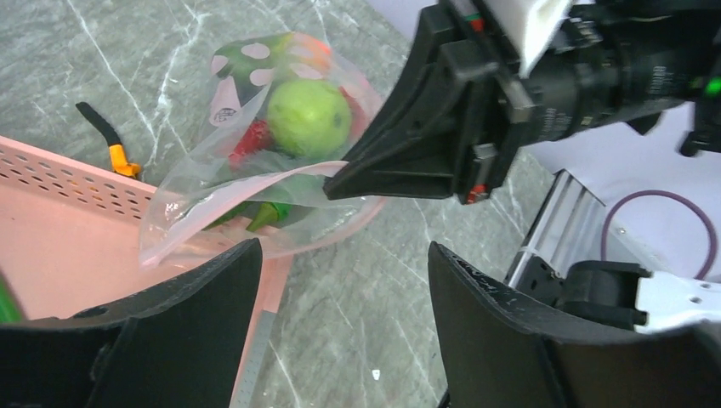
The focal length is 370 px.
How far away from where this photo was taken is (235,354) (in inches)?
4.66

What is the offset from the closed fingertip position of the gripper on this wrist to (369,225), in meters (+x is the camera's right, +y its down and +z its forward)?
(0.018, 0.005, 0.281)

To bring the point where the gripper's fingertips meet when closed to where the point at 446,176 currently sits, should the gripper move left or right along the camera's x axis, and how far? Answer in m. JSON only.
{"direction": "right", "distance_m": 0.057}

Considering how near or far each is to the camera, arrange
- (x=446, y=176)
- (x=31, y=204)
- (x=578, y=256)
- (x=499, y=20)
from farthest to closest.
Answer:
(x=578, y=256) > (x=31, y=204) > (x=446, y=176) > (x=499, y=20)

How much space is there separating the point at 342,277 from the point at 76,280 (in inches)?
9.27

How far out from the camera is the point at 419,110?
18.0 centimetres

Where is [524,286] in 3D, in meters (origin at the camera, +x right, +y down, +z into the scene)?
(0.211, 0.102, 0.468)

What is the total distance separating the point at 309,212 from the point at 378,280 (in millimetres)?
184

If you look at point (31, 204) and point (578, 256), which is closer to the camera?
point (31, 204)

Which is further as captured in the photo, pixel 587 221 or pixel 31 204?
pixel 587 221

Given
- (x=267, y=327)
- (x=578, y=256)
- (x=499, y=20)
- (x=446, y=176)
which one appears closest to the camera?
(x=499, y=20)

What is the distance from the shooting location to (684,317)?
28.9 centimetres

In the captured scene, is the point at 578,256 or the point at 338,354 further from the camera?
the point at 578,256

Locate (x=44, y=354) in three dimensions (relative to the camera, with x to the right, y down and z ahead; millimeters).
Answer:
(-41, 20, 48)

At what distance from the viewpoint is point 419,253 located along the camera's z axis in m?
0.439

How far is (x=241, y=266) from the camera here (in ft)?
0.403

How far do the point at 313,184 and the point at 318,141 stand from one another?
130mm

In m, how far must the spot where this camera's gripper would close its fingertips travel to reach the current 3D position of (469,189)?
0.097

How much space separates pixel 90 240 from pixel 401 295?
305 mm

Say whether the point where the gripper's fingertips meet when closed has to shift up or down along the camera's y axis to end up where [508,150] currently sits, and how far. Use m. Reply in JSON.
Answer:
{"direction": "up", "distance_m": 0.045}

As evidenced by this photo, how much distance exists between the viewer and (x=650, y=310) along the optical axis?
304 mm

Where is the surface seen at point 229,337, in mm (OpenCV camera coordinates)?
(-40, 40, 113)

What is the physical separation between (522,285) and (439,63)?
1.279ft

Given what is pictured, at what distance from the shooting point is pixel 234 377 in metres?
0.119

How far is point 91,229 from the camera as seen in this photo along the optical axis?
1.051 ft

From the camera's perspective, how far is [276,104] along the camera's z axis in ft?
1.116

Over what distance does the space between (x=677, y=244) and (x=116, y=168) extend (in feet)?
2.503
